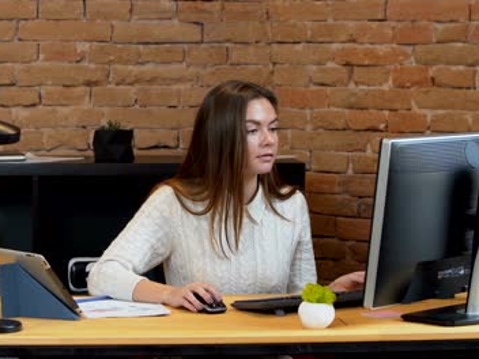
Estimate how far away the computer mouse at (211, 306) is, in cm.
285.0
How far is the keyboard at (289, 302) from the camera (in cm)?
287.7
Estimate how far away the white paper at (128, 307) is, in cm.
287.7
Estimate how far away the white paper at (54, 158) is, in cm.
412.9
